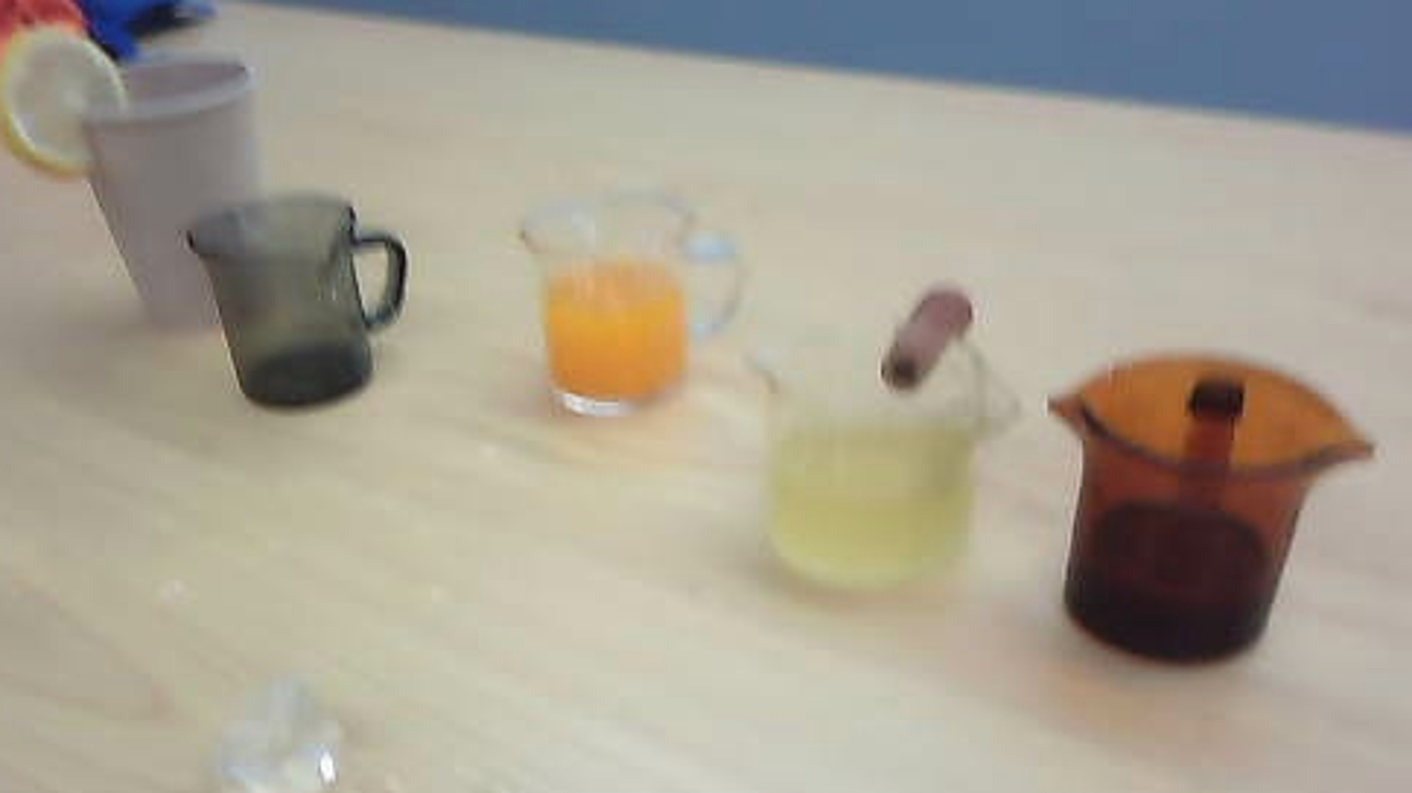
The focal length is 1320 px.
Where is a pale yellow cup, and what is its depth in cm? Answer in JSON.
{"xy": [864, 467], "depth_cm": 36.1}
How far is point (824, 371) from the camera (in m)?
0.401
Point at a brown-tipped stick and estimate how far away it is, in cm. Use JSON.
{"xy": [923, 339], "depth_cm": 39.7}
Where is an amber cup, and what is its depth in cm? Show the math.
Location: (1185, 508)
Edge pixels: (1085, 634), (1250, 362)
Size in the image = sqrt((1250 - 1085)^2 + (634 - 362)^2) = 318 px
Actual size ≈ 8.0 cm
Distance = focal length * actual size / size in the image = 1320 * 8.0 / 318 = 33.2 cm
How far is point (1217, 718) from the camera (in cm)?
32.4
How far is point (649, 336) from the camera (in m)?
0.452
